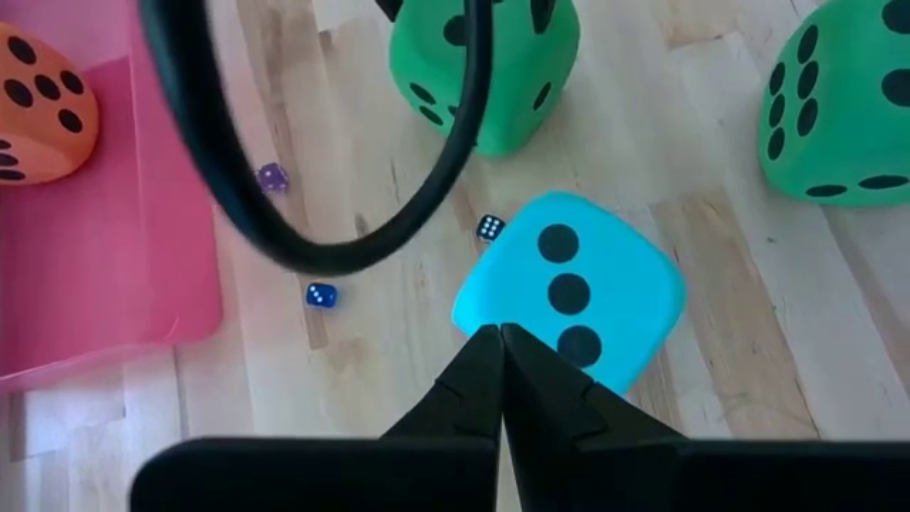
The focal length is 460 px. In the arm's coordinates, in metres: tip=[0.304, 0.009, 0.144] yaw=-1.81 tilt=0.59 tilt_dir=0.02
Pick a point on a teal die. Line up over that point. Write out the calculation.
Teal die: at (570, 290)
Spot straight below the gripper: (525, 353)
Offset right in the image ≈ 0.021 m
Offset up in the image ≈ 0.023 m
Image right, in the arm's axes = (cos(yaw), sin(yaw)) = (cos(-1.81), sin(-1.81)) = (-0.237, -0.972)
Image up, in the arm's axes = (-sin(yaw), cos(yaw)) = (0.972, -0.237)
Move = offset right × image right + offset up × image up = 0.021 × (-0.237, -0.972) + 0.023 × (0.972, -0.237) = (0.017, -0.026) m
Goal = tip + move = (0.304, 0.009) + (0.017, -0.026) = (0.321, -0.017) m
Distance to move = √(0.017² + (-0.026)²) = 0.031 m
Lined up before the move (within 0.02 m)? 0.031 ≥ 0.02, so no
